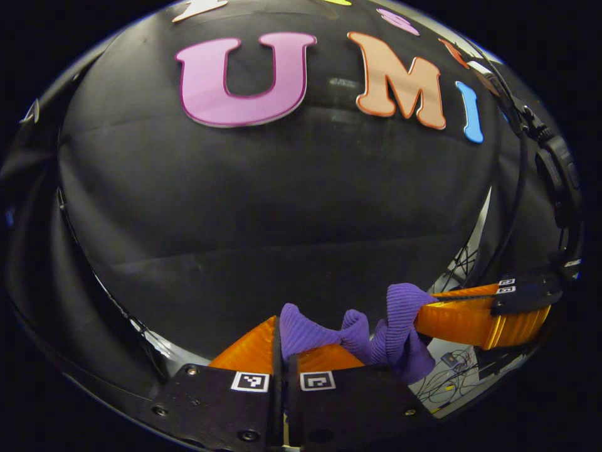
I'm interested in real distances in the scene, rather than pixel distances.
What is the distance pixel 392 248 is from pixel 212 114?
22.31 inches

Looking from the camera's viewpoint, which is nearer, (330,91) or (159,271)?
(330,91)

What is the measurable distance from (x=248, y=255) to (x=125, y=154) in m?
0.381

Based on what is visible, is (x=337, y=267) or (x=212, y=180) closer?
(x=212, y=180)

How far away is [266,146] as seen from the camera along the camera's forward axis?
0.354 meters

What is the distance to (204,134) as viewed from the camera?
309 millimetres

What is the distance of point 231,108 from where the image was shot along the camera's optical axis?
0.993 feet

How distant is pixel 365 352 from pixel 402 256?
49.9 centimetres

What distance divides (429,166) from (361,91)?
0.274 m

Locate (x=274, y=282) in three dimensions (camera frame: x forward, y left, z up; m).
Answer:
(0.485, 0.066, -0.161)

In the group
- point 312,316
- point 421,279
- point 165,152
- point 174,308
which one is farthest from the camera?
point 421,279

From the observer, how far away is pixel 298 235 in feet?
1.480

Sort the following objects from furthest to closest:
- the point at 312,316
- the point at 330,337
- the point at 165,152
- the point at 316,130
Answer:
the point at 312,316, the point at 316,130, the point at 165,152, the point at 330,337

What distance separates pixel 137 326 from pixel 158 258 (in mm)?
418

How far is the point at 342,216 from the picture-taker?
449 mm

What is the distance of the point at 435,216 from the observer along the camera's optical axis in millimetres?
514

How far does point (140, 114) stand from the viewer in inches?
9.55

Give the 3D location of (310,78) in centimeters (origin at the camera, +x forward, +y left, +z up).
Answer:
(30.7, -2.7, 34.7)

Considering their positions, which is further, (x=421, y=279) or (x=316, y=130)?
(x=421, y=279)

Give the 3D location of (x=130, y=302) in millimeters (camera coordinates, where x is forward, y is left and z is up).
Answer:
(380, 490, -255)

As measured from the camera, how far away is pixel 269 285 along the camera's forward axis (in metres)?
0.485

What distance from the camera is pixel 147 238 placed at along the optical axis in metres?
0.348
